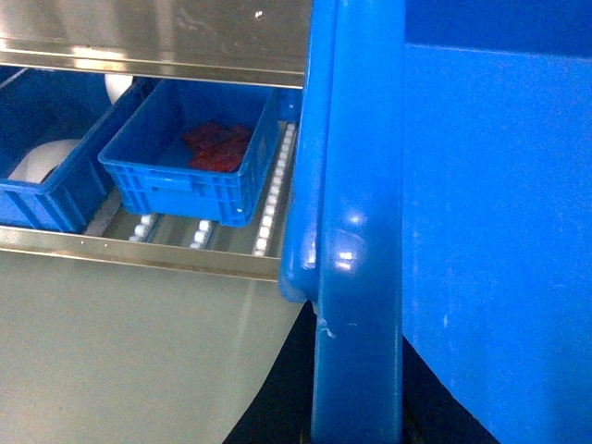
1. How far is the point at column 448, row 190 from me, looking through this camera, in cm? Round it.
24 centimeters
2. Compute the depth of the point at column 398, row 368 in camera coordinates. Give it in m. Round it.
0.07 meters
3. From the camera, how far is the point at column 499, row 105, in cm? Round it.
25 centimeters
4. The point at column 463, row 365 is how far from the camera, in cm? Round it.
22 centimeters
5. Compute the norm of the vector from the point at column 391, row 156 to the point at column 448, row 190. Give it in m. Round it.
0.18 meters
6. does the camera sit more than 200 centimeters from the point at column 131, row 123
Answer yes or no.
No
